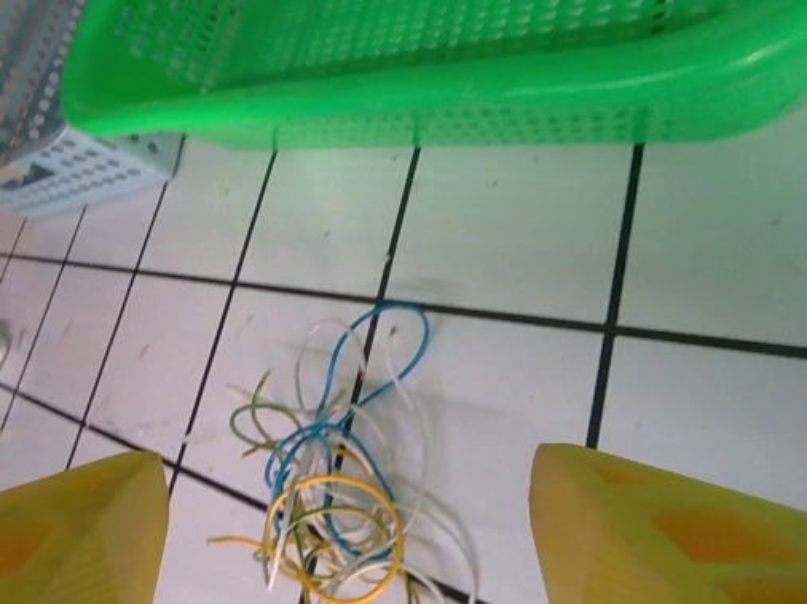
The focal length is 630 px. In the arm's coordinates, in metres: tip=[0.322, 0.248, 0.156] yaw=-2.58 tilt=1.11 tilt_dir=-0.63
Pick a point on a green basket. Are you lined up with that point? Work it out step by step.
Green basket: at (279, 3)
Where the gripper would land if lowered vertically: (625, 544)
Offset right in the picture ≈ -0.133 m
Offset up in the picture ≈ 0.326 m
Picture right, in the arm's axes = (cos(yaw), sin(yaw)) = (cos(-2.58), sin(-2.58)) = (-0.846, -0.533)
Picture up, in the arm's axes = (-sin(yaw), cos(yaw)) = (0.533, -0.846)
Move = offset right × picture right + offset up × picture up = -0.133 × (-0.846, -0.533) + 0.326 × (0.533, -0.846) = (0.286, -0.205) m
Goal = tip + move = (0.322, 0.248) + (0.286, -0.205) = (0.608, 0.043) m
Distance to move = √(0.286² + (-0.205)²) = 0.352 m
Lined up (within 0.02 m)? 0.352 ≥ 0.02, so no
